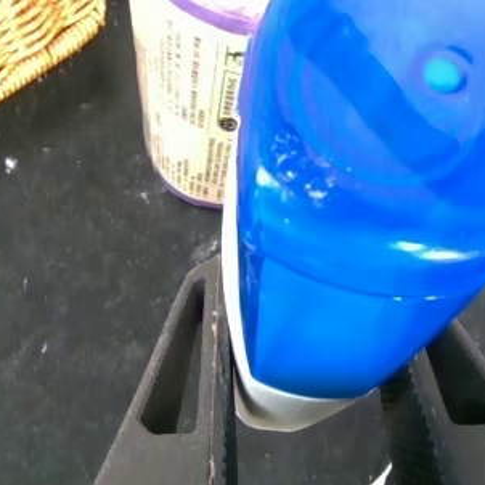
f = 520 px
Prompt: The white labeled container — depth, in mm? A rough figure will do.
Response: 132 mm.

